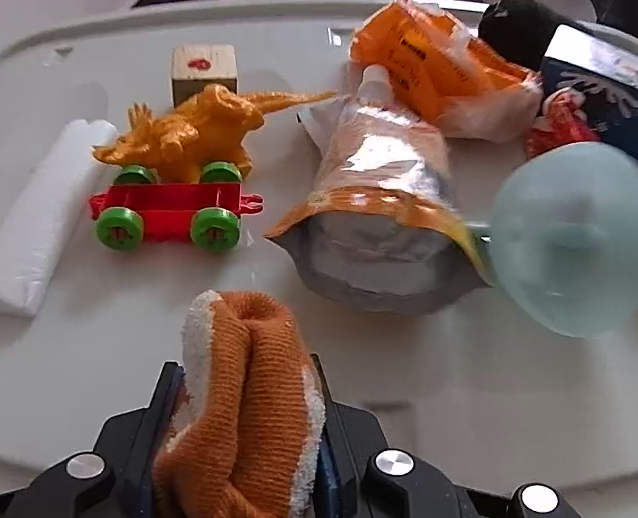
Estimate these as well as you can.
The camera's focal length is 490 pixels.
Give the pixel coordinates of the rolled orange-and-white sock. Format: JSON Answer: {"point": [242, 420]}
Distance, point column 614, row 214 to point column 526, row 170 (millimeters)? Format: JSON Answer: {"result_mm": 33}
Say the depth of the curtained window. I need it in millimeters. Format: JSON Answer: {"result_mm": null}
